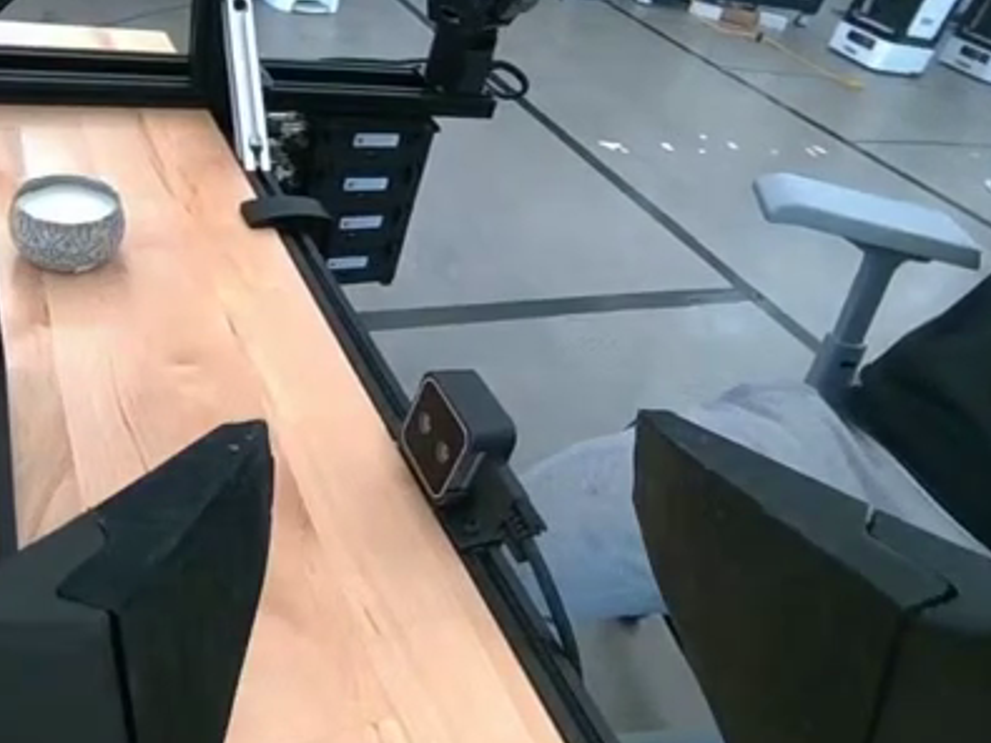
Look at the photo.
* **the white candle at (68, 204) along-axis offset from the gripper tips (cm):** 36.4
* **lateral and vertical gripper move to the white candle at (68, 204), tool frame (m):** left: 0.195 and down: 0.047
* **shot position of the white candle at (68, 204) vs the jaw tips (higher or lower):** higher
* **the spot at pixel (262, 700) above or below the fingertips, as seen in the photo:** below
